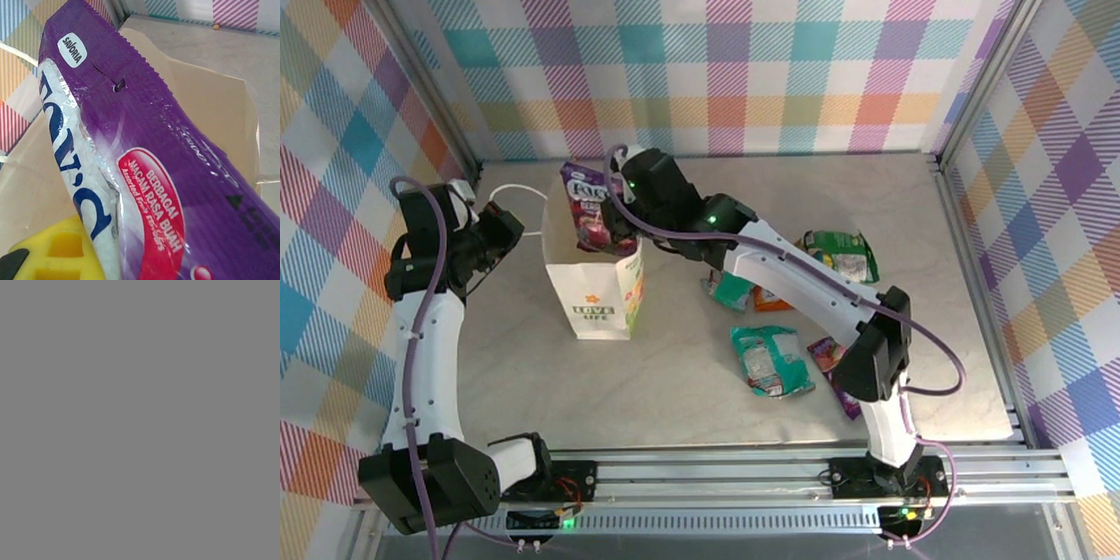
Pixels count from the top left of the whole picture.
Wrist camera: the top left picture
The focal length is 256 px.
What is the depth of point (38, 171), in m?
0.204
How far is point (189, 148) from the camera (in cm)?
5.8
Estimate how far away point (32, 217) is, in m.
0.203
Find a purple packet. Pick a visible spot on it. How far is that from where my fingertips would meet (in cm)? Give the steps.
Where the fingertips would meet: at (122, 221), depth ≈ 9.3 cm
Purple packet: at (173, 163), depth ≈ 5.8 cm
Ahead = object depth − fingertip depth = 5.8 − 9.3 = -3.5 cm
Right of the fingertips ≈ 1.1 cm
Down from the fingertips ≈ -2.6 cm
Total distance = √(ahead² + right² + down²) = √((-3.5)² + 1.1² + (-2.6)²) = 4.5 cm
